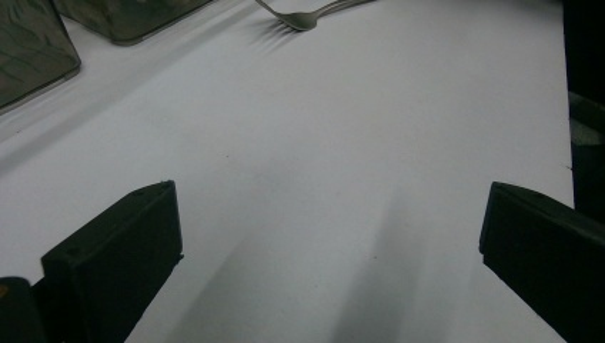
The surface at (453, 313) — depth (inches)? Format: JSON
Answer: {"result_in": 4.7}
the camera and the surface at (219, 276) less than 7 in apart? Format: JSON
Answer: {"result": true}
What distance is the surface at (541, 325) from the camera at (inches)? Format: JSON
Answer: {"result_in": 4.8}
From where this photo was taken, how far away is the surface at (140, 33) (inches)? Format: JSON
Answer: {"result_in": 7.4}
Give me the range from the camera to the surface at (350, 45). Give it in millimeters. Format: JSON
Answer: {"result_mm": 226}
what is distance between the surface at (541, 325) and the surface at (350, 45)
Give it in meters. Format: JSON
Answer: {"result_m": 0.195}
